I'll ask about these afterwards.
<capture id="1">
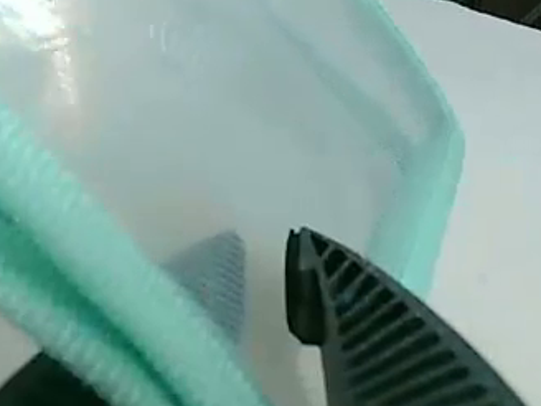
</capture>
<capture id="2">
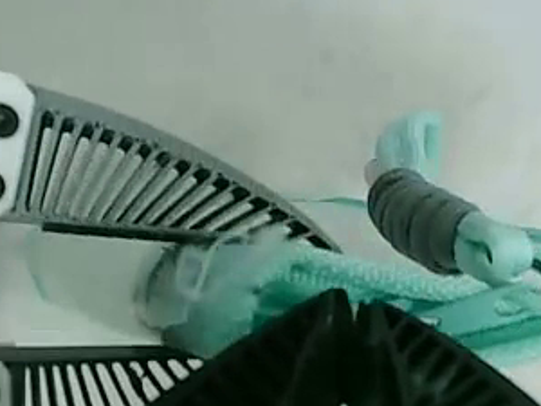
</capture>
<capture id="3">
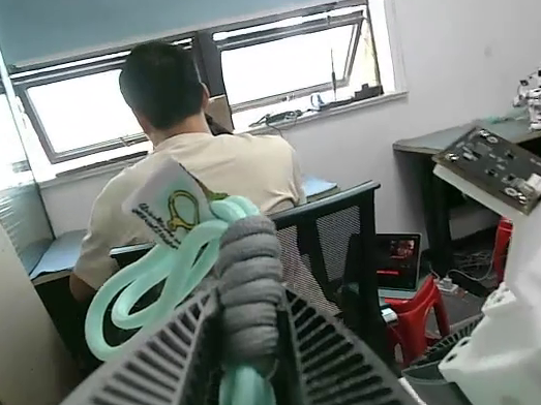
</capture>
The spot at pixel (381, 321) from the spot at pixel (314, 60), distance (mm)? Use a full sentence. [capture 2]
A straight line from the spot at pixel (381, 321) to the spot at pixel (314, 60) would be 232 mm long.
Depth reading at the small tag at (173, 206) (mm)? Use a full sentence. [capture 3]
The z-distance from the camera to the small tag at (173, 206) is 154 mm.
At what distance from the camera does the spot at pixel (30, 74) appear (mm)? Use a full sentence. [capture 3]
The camera sees the spot at pixel (30, 74) at a depth of 2015 mm.
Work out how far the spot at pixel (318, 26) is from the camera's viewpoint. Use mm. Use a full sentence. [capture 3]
The camera sees the spot at pixel (318, 26) at a depth of 2280 mm.
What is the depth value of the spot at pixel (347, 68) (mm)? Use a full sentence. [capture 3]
Measured from the camera, the spot at pixel (347, 68) is 2376 mm away.
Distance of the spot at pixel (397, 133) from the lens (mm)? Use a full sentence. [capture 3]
Relative to the camera, the spot at pixel (397, 133) sits at a depth of 2448 mm.
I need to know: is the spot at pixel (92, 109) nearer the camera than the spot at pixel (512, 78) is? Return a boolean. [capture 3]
True
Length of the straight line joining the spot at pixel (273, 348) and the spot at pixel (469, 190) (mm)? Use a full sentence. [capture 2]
Going straight from the spot at pixel (273, 348) to the spot at pixel (469, 190) covers 233 mm.
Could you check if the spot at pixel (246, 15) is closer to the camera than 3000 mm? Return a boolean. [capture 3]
True
